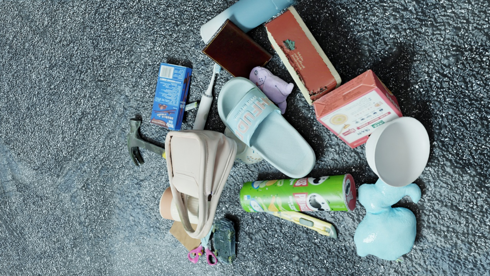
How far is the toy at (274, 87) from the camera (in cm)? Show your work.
Edge pixels: (251, 70), (286, 107)
Real size ≈ 10.7 cm
Apparent size = √((286 − 251)² + (107 − 70)²) = 51 px
Focal length ≈ 350 px
Distance = focal length × real size / apparent size = 350 × 10.7 / 51 = 73.4 cm
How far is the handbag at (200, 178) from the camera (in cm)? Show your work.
Edge pixels: (220, 132), (187, 233)
Real size ≈ 22.9 cm
Apparent size = √((220 − 187)² + (233 − 132)²) = 106 px
Distance = focal length × real size / apparent size = 350 × 22.9 / 106 = 75.6 cm
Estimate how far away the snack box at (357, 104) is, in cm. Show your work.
Edge pixels: (327, 128), (386, 86)
Real size ≈ 12.8 cm
Apparent size = √((386 − 327)² + (128 − 86)²) = 72 px
Distance = focal length × real size / apparent size = 350 × 12.8 / 72 = 62.2 cm
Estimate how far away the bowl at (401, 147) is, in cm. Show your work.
Edge pixels: (400, 117), (400, 186)
Real size ≈ 12.0 cm
Apparent size = 186 − 117 = 69 px
Distance = focal length × real size / apparent size = 350 × 12.0 / 69 = 60.9 cm
